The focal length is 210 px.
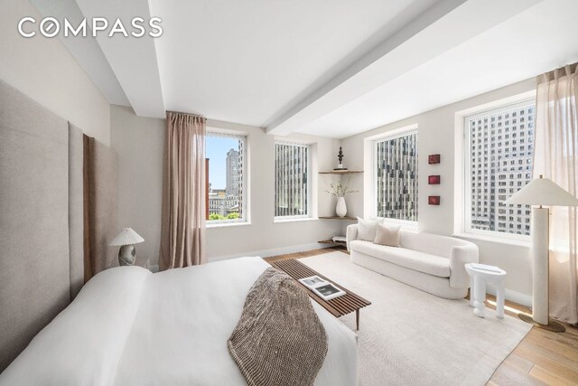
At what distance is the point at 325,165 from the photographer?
5.07 m

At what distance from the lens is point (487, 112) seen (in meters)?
2.95

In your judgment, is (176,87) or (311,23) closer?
(311,23)

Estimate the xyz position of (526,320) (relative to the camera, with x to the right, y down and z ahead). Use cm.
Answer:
(242, 130, 211)

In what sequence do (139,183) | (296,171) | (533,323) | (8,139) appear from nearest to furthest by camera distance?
1. (8,139)
2. (533,323)
3. (139,183)
4. (296,171)

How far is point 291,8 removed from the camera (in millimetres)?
1479

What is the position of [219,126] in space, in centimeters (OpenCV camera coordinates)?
(-128, -124, 383)

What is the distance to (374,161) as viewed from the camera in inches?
187

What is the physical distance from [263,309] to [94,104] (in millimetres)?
3022

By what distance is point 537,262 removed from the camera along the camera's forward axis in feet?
6.89

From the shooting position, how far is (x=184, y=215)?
11.0ft

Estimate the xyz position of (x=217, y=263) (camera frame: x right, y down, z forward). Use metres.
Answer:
(-0.79, 0.77, 2.28)

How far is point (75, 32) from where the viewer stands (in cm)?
164

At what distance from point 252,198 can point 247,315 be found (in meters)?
2.96

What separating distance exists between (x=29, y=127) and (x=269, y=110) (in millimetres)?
2720

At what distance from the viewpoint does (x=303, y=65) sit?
7.09ft

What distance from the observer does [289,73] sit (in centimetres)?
231

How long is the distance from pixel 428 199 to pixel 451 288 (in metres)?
1.44

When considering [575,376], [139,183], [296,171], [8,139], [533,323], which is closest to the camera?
[8,139]

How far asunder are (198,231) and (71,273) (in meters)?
1.97

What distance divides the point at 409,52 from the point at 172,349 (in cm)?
266

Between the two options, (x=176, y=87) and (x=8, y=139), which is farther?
(x=176, y=87)

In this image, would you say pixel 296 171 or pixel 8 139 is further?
pixel 296 171
